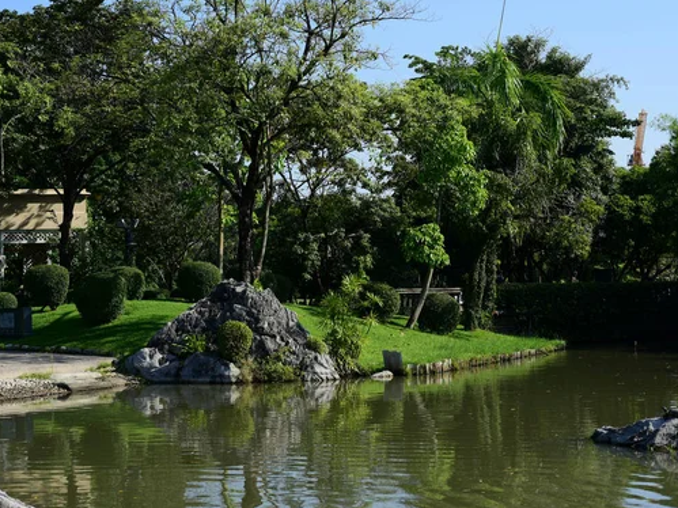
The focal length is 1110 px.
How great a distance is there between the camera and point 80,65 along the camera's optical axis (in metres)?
33.4

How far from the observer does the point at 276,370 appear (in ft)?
74.6

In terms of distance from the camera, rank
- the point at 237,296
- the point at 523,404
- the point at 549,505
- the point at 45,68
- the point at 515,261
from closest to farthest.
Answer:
the point at 549,505
the point at 523,404
the point at 237,296
the point at 45,68
the point at 515,261

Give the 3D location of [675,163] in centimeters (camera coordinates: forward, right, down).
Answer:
(3556, 1075, -288)

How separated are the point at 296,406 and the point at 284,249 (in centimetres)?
1546

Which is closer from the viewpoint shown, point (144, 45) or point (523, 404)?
point (523, 404)

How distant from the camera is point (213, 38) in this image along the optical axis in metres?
25.4

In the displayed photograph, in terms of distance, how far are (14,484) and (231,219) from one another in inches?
1268

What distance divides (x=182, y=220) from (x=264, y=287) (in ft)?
32.6

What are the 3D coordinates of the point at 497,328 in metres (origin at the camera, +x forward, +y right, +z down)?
(36.22, 5.16, 2.41)

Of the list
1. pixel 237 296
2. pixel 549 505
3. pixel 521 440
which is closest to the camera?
pixel 549 505

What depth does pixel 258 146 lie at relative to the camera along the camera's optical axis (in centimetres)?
2787

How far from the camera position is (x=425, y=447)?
13907mm

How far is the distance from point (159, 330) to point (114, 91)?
8.85 meters

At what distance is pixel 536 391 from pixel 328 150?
13.4 meters

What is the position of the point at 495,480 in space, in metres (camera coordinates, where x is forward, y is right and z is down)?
(11.70, 1.64, 2.37)

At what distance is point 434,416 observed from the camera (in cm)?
1711

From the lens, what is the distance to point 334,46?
26.6m

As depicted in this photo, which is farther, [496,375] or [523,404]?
[496,375]

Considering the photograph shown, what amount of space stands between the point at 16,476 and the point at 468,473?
4912mm

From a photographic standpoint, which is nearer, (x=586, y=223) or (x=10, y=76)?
(x=10, y=76)

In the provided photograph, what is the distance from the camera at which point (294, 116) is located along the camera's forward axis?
26527 mm

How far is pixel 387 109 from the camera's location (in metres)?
28.4
